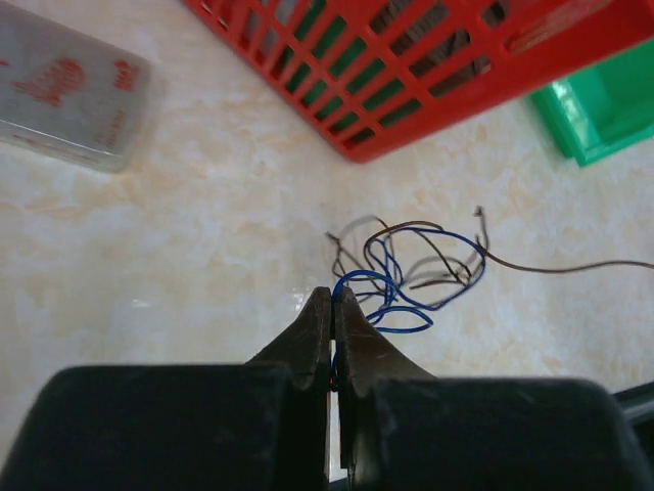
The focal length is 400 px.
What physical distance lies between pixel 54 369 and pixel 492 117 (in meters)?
0.425

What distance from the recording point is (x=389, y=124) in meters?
0.253

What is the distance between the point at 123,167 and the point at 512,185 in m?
0.353

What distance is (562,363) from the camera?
0.392m

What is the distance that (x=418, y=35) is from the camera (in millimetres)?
198

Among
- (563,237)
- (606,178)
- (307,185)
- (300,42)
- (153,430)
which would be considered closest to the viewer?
(153,430)

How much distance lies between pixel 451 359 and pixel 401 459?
329 millimetres

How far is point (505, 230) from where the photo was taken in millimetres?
390

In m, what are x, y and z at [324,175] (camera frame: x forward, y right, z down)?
(0.313, -0.006, -0.055)

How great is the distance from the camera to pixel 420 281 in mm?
335

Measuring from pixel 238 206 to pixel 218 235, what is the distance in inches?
1.02

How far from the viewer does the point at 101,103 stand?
22.6 cm

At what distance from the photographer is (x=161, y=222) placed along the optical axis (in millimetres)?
255

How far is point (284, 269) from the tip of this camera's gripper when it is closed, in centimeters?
14.0

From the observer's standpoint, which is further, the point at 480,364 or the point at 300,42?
the point at 480,364

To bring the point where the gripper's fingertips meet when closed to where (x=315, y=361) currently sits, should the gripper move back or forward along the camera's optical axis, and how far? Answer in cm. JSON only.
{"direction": "back", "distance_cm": 6.9}

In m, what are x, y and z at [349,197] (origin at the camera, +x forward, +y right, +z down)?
(0.319, 0.014, -0.038)

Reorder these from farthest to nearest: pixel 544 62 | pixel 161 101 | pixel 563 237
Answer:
pixel 563 237, pixel 161 101, pixel 544 62

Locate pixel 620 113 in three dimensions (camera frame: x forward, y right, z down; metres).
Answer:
(0.507, 0.371, -0.171)

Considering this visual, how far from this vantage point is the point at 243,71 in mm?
299

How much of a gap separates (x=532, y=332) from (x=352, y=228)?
0.699 ft

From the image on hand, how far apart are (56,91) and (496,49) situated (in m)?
0.227

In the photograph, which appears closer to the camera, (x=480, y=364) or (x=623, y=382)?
(x=480, y=364)

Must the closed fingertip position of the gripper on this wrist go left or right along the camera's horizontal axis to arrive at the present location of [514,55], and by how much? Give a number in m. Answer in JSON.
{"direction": "right", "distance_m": 0.076}

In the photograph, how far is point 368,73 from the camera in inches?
9.08

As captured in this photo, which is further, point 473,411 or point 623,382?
point 623,382

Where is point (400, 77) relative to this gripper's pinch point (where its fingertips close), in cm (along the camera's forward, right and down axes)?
(6.5, 3.6, -11.0)
